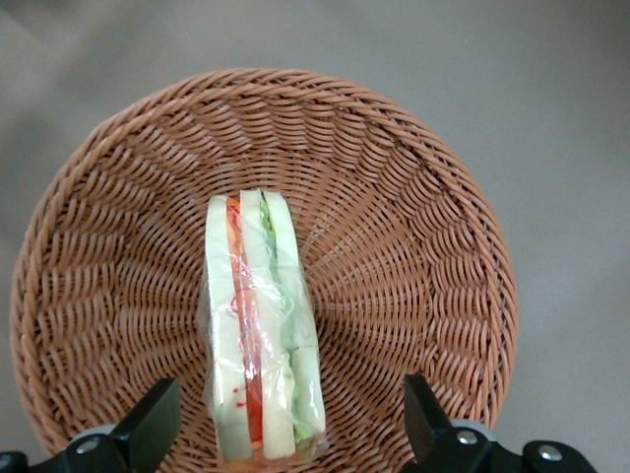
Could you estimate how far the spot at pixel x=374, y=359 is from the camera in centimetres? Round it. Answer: 27
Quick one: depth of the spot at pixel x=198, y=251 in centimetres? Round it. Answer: 26
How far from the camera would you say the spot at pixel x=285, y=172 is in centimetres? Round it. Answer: 26
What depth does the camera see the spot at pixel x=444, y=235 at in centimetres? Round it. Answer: 24
